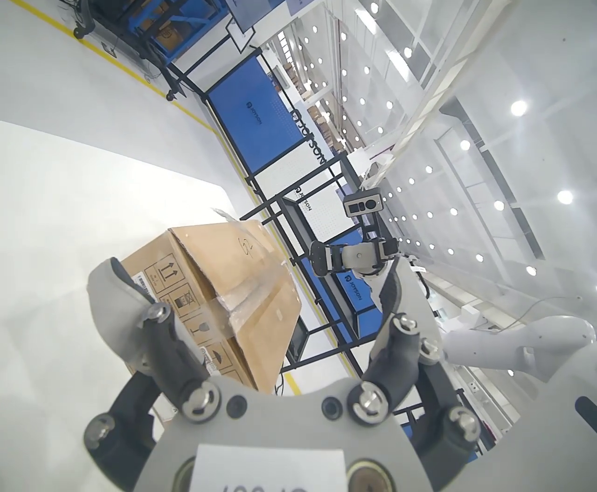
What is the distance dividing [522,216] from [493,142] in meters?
1.403

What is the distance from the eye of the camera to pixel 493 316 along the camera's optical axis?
14.458 ft

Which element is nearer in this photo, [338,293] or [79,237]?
[79,237]

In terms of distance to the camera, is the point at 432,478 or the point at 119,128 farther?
the point at 119,128

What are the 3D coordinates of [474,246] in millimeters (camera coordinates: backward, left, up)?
(-4814, -4237, 93)

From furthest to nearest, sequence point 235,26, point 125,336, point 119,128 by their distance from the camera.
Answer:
1. point 235,26
2. point 119,128
3. point 125,336

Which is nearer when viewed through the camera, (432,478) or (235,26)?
(432,478)

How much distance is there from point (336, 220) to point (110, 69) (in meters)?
2.781

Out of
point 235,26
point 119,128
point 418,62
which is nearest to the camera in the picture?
point 119,128

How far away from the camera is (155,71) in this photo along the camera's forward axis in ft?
7.698

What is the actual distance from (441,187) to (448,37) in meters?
2.839

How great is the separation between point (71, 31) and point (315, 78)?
5057mm

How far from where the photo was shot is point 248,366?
25.5 cm

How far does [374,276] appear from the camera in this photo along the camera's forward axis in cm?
44.2

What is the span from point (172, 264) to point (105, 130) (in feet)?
5.337

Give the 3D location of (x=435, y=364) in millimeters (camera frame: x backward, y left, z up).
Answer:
(-77, -54, -41)

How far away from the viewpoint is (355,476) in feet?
0.144

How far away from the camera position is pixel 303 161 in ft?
10.055

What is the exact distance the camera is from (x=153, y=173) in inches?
20.73

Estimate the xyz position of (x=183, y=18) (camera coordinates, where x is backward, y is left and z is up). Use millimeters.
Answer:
(-2172, 1084, 2466)

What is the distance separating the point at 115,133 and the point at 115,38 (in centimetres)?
143.4

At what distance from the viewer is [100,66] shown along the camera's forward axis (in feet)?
5.041

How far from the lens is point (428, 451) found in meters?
0.057
